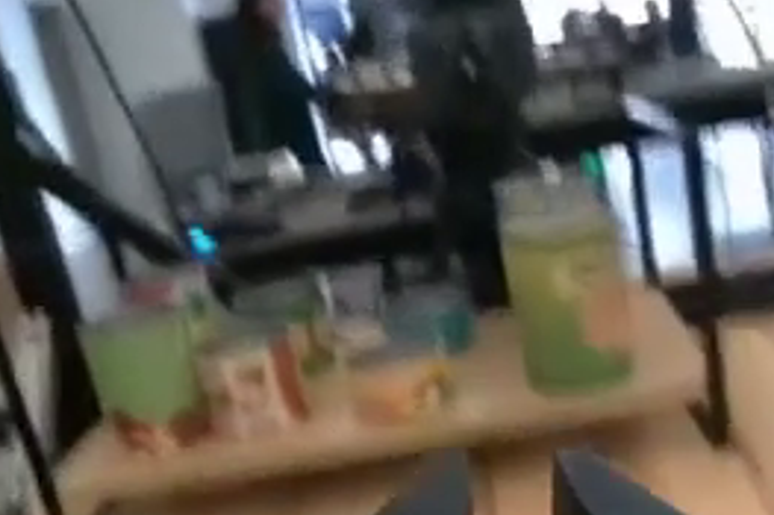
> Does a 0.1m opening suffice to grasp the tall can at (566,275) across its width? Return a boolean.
true
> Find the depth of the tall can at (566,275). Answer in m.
0.533
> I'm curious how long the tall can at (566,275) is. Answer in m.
0.128
